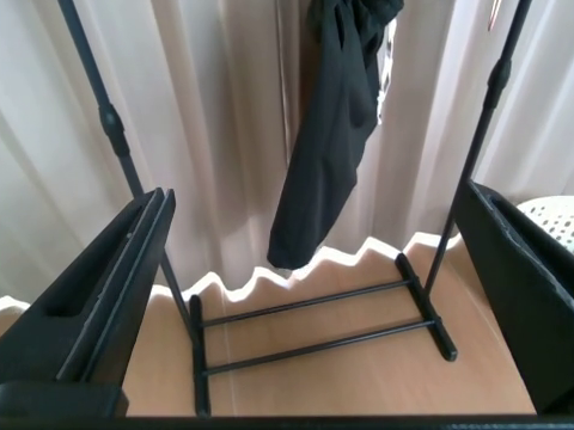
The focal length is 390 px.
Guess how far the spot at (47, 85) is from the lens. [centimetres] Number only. 86
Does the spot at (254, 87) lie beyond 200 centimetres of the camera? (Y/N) N
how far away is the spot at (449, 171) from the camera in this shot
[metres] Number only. 1.32
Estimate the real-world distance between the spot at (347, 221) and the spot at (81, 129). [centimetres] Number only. 87
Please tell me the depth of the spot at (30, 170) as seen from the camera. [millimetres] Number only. 1008
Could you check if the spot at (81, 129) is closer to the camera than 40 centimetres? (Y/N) N
